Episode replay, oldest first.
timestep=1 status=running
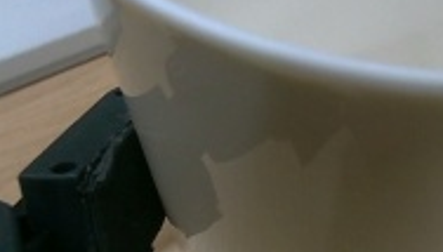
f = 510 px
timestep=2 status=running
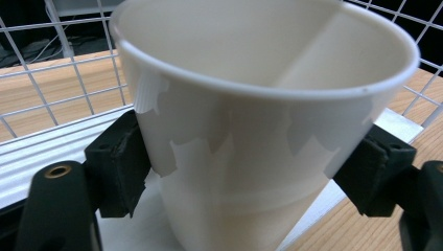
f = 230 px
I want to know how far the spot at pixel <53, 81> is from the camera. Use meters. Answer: 0.232
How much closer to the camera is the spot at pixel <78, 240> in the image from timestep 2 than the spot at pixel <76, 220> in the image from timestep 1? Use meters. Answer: 0.024
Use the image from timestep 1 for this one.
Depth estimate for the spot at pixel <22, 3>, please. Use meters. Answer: 0.220
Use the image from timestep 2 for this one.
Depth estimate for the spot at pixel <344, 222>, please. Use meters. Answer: 0.143
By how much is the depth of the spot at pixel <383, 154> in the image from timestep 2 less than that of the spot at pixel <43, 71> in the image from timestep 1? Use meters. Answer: 0.135
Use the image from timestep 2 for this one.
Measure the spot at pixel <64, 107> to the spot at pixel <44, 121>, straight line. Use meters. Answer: 0.023
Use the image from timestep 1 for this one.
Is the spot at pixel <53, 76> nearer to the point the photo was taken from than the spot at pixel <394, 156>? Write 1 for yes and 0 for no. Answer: 0
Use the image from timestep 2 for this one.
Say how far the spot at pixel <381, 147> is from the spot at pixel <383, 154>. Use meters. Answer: 0.003
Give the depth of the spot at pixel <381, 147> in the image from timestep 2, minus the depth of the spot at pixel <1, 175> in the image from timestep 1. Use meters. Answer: -0.103
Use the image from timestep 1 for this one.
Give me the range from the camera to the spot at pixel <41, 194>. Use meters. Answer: 0.070
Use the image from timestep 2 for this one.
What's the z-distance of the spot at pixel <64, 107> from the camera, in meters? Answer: 0.204
